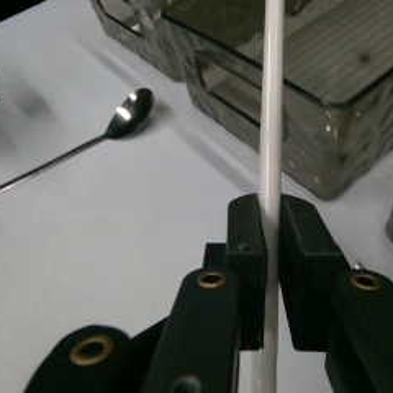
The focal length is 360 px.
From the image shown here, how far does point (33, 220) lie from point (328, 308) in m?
0.239

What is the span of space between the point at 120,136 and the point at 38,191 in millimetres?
73

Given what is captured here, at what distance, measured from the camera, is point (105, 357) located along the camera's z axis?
0.181 feet

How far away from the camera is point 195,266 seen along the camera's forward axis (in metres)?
0.209

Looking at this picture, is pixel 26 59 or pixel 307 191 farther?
pixel 26 59

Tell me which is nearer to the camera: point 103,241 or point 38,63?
point 103,241

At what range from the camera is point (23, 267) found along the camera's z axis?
24.1 centimetres

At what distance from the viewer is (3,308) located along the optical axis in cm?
22.7

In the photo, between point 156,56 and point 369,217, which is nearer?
point 369,217

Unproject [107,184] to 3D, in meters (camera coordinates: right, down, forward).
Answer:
(-0.064, -0.009, 0.267)

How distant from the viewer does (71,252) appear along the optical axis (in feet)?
0.782

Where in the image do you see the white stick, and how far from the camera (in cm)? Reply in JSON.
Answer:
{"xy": [270, 99], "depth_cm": 9.9}

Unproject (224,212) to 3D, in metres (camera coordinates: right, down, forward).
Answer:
(0.019, 0.010, 0.226)

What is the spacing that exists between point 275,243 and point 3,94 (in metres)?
0.374

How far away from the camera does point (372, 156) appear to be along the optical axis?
0.206m

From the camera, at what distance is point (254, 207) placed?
3.66 inches

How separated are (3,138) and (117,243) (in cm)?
17.4

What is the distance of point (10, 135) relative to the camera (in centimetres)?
33.3
